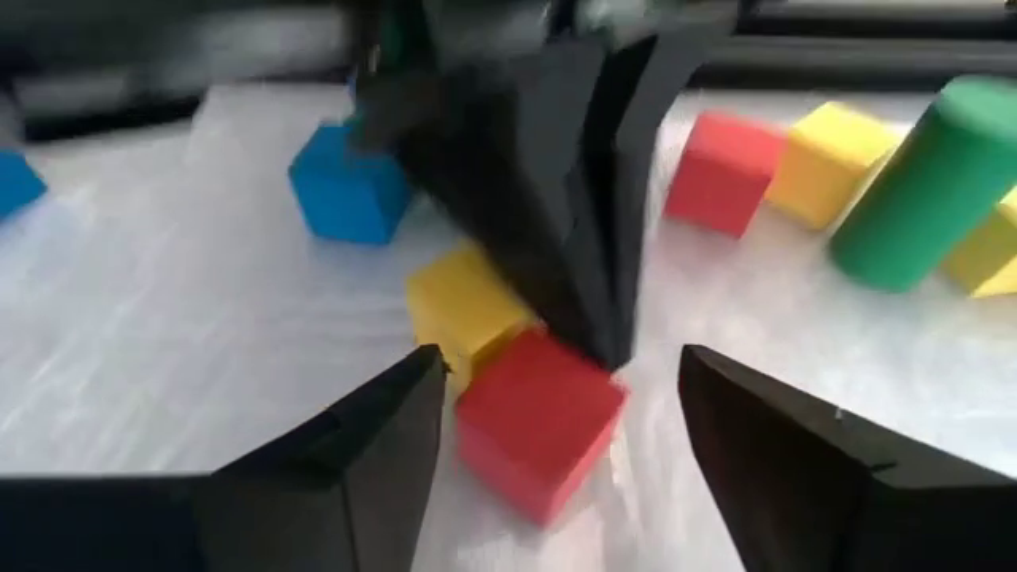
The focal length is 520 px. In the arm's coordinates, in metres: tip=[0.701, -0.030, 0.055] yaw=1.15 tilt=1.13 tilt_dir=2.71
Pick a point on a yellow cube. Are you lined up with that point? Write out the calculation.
Yellow cube: at (842, 142)
Where the gripper would land if lowered vertically: (554, 392)
Error right in the image: about 0.106 m
Error up in the image: about 0.098 m
Image right, in the arm's axes = (cos(yaw), sin(yaw)) = (cos(1.15), sin(1.15)) = (0.408, 0.913)
Image up, in the arm's axes = (-sin(yaw), cos(yaw)) = (-0.913, 0.408)
Move = error right * image right + error up * image up = 0.106 * (0.408, 0.913) + 0.098 * (-0.913, 0.408) = (-0.046, 0.137) m
Target = tip + move = (0.701, -0.030) + (-0.046, 0.137) = (0.655, 0.107) m
Length of the move = sqrt((-0.046)^2 + 0.137^2) = 0.145 m
Lined up (within 0.02 m)? 0.145 >= 0.02, so no
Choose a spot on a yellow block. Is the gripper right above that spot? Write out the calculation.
Yellow block: at (467, 312)
Where the gripper would land if lowered vertically: (554, 392)
Error right in the image: about -0.020 m
Error up in the image: about 0.017 m
Image right, in the arm's axes = (cos(yaw), sin(yaw)) = (cos(1.15), sin(1.15)) = (0.408, 0.913)
Image up, in the arm's axes = (-sin(yaw), cos(yaw)) = (-0.913, 0.408)
Move = error right * image right + error up * image up = -0.020 * (0.408, 0.913) + 0.017 * (-0.913, 0.408) = (-0.024, -0.011) m
Target = tip + move = (0.701, -0.030) + (-0.024, -0.011) = (0.677, -0.041) m
Length of the move = sqrt((-0.024)^2 + (-0.011)^2) = 0.026 m
Lined up (within 0.02 m)? 0.026 >= 0.02, so no
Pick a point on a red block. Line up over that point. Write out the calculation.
Red block: at (725, 169)
Where the gripper would land if lowered vertically: (554, 392)
Error right in the image: about 0.064 m
Error up in the image: about 0.088 m
Image right, in the arm's axes = (cos(yaw), sin(yaw)) = (cos(1.15), sin(1.15)) = (0.408, 0.913)
Image up, in the arm's axes = (-sin(yaw), cos(yaw)) = (-0.913, 0.408)
Move = error right * image right + error up * image up = 0.064 * (0.408, 0.913) + 0.088 * (-0.913, 0.408) = (-0.054, 0.094) m
Target = tip + move = (0.701, -0.030) + (-0.054, 0.094) = (0.647, 0.064) m
Length of the move = sqrt((-0.054)^2 + 0.094^2) = 0.108 m
Lined up already (within 0.02 m)? 0.108 >= 0.02, so no
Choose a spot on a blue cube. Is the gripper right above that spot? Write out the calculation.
Blue cube: at (351, 188)
Where the gripper would land if lowered vertically: (554, 392)
Error right in the image: about -0.059 m
Error up in the image: about 0.072 m
Image right, in the arm's axes = (cos(yaw), sin(yaw)) = (cos(1.15), sin(1.15)) = (0.408, 0.913)
Image up, in the arm's axes = (-sin(yaw), cos(yaw)) = (-0.913, 0.408)
Move = error right * image right + error up * image up = -0.059 * (0.408, 0.913) + 0.072 * (-0.913, 0.408) = (-0.090, -0.024) m
Target = tip + move = (0.701, -0.030) + (-0.090, -0.024) = (0.611, -0.054) m
Length of the move = sqrt((-0.090)^2 + (-0.024)^2) = 0.093 m
Lined up (within 0.02 m)? 0.093 >= 0.02, so no
